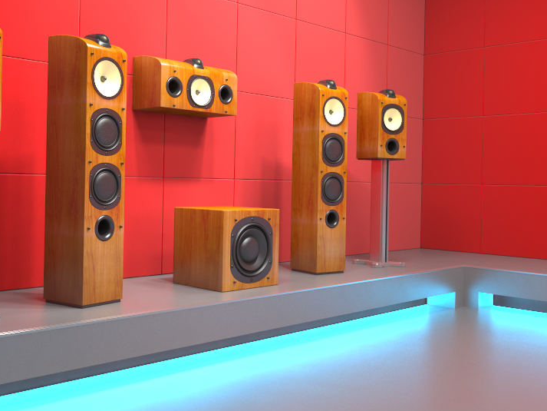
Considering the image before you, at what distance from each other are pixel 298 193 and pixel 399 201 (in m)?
1.57

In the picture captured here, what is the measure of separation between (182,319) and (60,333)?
51cm

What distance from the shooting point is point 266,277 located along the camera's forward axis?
3.19 metres

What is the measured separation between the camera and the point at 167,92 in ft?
10.5

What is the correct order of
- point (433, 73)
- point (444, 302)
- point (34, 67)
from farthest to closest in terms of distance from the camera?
1. point (433, 73)
2. point (444, 302)
3. point (34, 67)

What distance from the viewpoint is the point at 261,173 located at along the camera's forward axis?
402 centimetres

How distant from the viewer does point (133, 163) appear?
11.0 ft

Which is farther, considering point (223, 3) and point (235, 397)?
point (223, 3)

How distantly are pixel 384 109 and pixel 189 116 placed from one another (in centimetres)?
117

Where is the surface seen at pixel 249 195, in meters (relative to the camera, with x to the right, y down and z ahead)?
(-0.14, -0.06, 3.95)

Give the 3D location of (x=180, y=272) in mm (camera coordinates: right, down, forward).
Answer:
(-435, 312, 3189)

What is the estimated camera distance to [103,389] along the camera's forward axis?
2.40 metres

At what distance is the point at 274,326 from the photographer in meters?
2.98

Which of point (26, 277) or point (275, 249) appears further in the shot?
point (275, 249)

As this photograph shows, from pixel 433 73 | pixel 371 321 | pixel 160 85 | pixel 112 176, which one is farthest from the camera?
pixel 433 73

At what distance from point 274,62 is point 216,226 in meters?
1.44

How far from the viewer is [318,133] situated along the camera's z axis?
3.60m

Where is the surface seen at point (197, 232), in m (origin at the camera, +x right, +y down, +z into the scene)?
(-0.35, 0.12, 3.10)

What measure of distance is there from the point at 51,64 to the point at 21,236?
0.79m

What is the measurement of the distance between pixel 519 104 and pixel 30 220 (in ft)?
11.2

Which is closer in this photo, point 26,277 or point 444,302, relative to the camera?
point 26,277

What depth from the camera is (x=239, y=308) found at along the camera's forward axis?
2.83 m

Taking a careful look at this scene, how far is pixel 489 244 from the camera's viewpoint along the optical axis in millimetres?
4929
